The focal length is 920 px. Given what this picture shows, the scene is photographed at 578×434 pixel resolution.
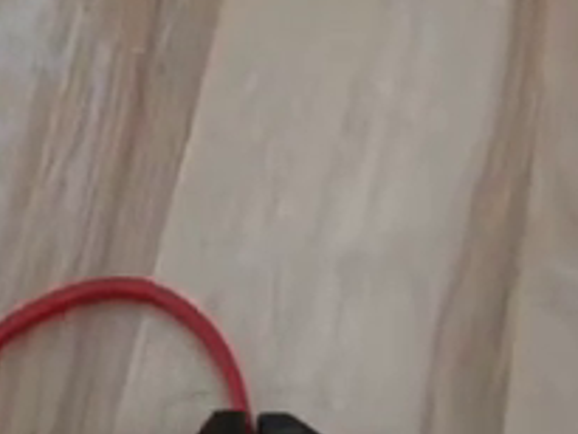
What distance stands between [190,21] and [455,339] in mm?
53

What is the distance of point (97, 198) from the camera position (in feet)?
0.360

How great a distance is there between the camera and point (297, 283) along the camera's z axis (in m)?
0.110

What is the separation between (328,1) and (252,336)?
0.048m

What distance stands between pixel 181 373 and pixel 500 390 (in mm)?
37

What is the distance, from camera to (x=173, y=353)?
0.341 feet

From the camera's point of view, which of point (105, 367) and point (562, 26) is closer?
point (105, 367)

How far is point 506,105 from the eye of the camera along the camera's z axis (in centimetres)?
12.5

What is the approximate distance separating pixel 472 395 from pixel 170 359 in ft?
0.115

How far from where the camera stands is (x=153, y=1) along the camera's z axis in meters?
0.122

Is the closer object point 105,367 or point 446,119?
point 105,367

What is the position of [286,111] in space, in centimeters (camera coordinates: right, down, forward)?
(-0.1, -1.3, 11.9)

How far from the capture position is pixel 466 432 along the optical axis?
10.7 cm

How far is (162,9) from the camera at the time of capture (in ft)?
0.398

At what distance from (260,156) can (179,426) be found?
1.39 inches

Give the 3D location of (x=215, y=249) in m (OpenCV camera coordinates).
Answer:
(-0.009, 0.004, 0.110)

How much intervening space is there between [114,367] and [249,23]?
0.049m

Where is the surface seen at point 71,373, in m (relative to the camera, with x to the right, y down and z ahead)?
(-0.025, 0.018, 0.101)

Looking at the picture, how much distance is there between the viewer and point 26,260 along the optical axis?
0.105m

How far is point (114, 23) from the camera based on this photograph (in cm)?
11.9
